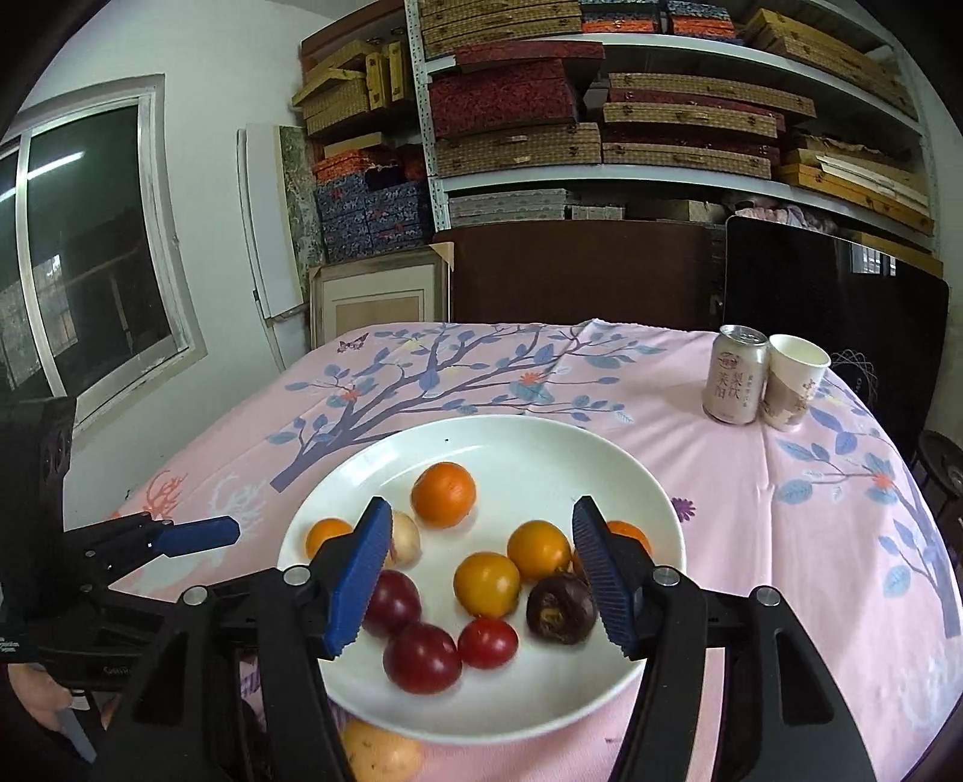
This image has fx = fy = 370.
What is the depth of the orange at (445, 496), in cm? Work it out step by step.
Physical size ≈ 4.2 cm
Edge pixels: (422, 473), (465, 516)
Apparent size = √((465 − 422)² + (516 − 473)²) = 61 px
Depth = focal length × physical size ÷ apparent size = 370 × 4.2 ÷ 61 = 25.5 cm
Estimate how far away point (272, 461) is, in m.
0.35
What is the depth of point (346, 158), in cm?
120.2
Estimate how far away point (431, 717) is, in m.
0.13
